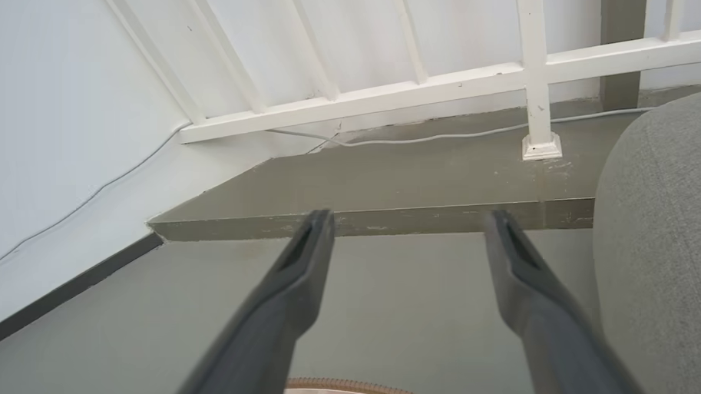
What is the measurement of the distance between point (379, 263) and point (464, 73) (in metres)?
0.399

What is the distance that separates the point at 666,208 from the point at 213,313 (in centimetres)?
81.0

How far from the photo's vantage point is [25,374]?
90.7cm

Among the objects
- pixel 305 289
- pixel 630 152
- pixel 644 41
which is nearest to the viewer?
pixel 305 289

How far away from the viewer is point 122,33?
0.855 metres

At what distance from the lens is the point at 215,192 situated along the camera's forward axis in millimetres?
1083

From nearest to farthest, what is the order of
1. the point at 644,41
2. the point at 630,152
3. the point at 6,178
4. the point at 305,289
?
the point at 305,289 < the point at 630,152 < the point at 644,41 < the point at 6,178

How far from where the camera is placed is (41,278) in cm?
103.4

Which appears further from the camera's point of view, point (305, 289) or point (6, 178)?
point (6, 178)

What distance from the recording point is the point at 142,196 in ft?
3.424

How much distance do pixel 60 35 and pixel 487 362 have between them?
1.021m

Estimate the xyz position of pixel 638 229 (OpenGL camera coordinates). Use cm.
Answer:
(22.8, -2.6, -27.1)

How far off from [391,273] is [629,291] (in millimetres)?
473

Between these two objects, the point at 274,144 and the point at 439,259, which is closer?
the point at 439,259

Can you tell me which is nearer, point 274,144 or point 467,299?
point 467,299

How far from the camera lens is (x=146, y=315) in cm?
90.3

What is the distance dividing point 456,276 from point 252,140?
2.301 feet

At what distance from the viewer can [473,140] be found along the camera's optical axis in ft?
2.670

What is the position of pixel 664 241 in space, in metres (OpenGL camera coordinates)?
(0.221, -0.032, -0.237)

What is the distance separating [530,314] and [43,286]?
4.260 feet

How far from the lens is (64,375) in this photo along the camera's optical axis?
855 millimetres

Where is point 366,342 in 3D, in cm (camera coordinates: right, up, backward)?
(2.8, -24.2, -62.5)

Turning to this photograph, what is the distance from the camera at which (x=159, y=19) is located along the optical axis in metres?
0.862
